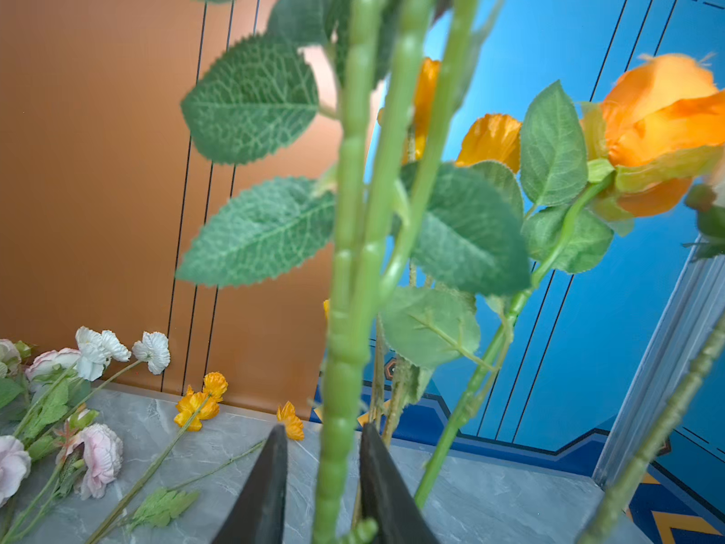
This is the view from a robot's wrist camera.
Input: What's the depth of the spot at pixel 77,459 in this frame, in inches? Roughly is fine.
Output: 12 in.
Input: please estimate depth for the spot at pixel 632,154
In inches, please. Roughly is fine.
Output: 6 in.
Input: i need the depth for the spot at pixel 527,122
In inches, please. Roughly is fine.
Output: 6 in.
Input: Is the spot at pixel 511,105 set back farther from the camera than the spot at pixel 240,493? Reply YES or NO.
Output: YES.
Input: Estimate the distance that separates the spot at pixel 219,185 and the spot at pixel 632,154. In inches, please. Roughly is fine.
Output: 19 in.
